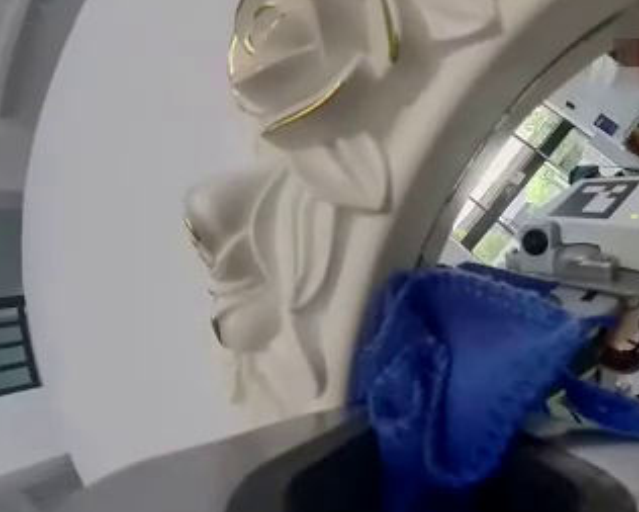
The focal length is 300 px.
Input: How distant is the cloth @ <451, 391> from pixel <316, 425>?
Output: 0.042 metres
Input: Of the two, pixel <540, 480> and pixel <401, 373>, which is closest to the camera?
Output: pixel <540, 480>
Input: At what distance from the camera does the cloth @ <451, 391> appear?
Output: 0.079 metres
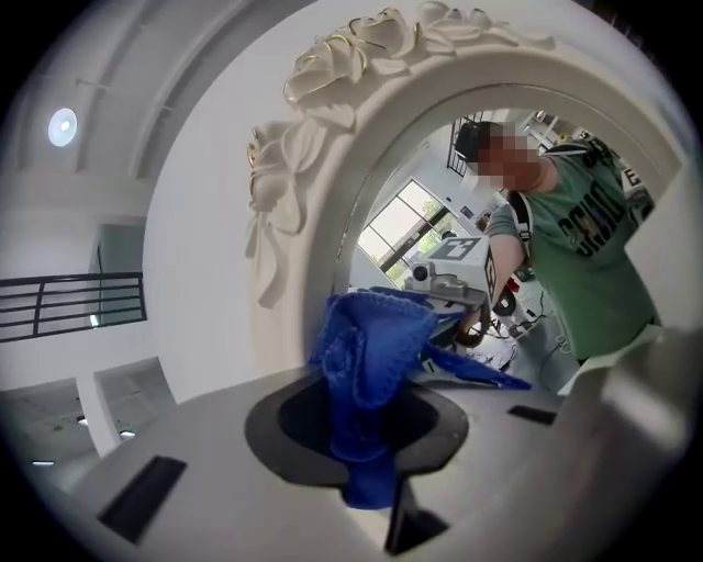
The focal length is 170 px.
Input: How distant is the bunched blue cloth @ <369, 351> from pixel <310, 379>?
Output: 0.034 metres
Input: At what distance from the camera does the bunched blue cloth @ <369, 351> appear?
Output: 0.082 metres
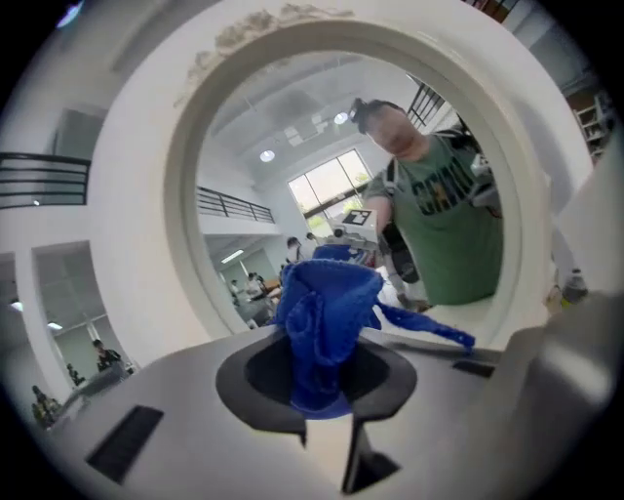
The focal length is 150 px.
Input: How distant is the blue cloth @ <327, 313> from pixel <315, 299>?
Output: 0.011 metres
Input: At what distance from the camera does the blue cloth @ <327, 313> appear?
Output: 0.084 metres
